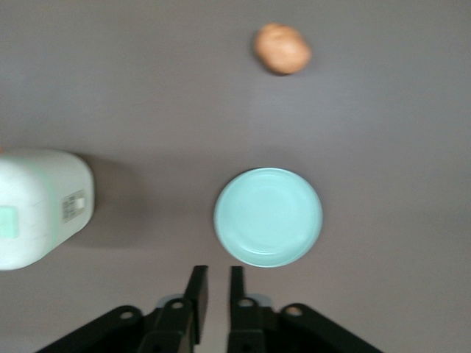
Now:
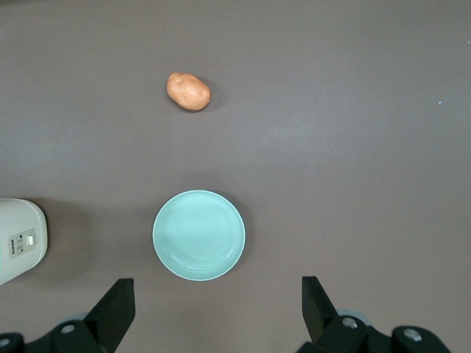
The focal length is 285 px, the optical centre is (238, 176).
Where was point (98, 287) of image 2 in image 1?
[145, 259]
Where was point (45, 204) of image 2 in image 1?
[92, 161]
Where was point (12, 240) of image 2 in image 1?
[64, 202]
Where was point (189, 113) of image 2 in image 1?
[275, 75]
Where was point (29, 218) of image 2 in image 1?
[80, 177]
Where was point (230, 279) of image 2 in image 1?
[291, 268]
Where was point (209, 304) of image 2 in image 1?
[264, 291]
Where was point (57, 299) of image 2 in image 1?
[98, 267]
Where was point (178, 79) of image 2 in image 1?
[276, 32]
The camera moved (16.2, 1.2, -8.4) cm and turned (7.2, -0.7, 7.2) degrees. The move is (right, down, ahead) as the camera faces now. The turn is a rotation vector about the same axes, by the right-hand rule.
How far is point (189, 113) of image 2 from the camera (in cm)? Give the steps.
Match in image 1: (275, 75)
Lens distortion: small
Corrected for the turn = (275, 75) rotated by (-7.2, 0.7, -7.2) degrees = (267, 110)
Disparity in x = 267 - 189 = 78 px
Pixels from centre = 267 - 238 = 29 px
Depth = (focal length · move right - pixels from centre · move ahead) / disparity = (285 · 16.2 - 29 · (-8.4)) / 78 = (4617 - (-243.6)) / 78 = 4860.6 / 78 = 62.3 cm
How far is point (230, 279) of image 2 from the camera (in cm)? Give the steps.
Match in image 1: (291, 268)
Lens distortion: small
Corrected for the turn = (291, 268) rotated by (-7.2, 0.7, -7.2) degrees = (311, 301)
Disparity in x = 311 - 230 = 81 px
Pixels from centre = 311 - 238 = 73 px
Depth = (focal length · move right - pixels from centre · move ahead) / disparity = (285 · 16.2 - 73 · (-8.4)) / 81 = (4617 - (-613.2)) / 81 = 5230.2 / 81 = 64.6 cm
